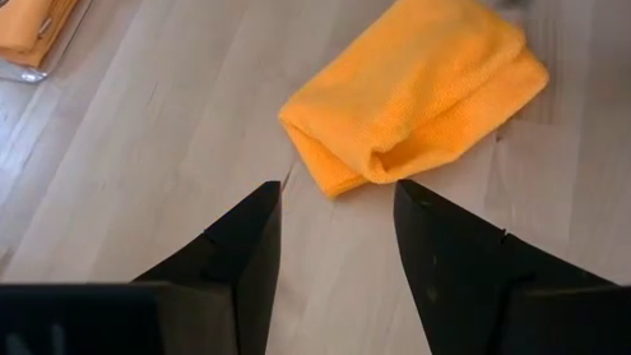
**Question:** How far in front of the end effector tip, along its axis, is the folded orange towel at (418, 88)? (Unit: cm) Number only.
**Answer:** 16.1

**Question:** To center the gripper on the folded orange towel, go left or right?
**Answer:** right

